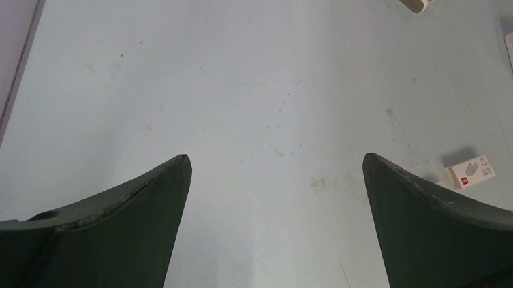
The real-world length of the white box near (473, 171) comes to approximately 5.8 centimeters.
